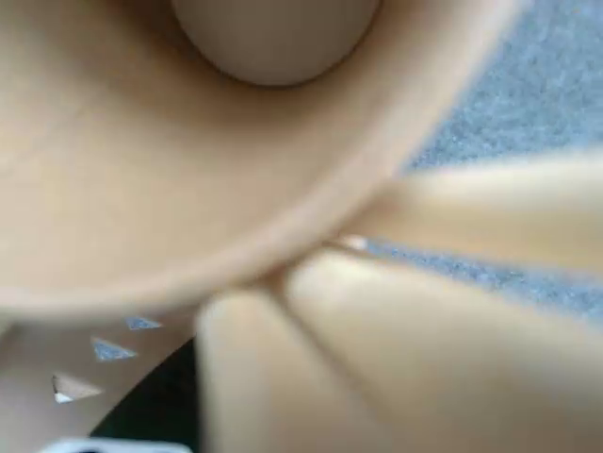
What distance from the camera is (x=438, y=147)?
0.18 meters

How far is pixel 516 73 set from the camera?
0.16 metres

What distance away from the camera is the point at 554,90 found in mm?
163

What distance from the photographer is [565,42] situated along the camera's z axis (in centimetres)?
15.4

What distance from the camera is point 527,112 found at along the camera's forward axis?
0.17m

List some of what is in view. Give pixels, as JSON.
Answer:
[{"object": "cup wall", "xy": [189, 189]}]
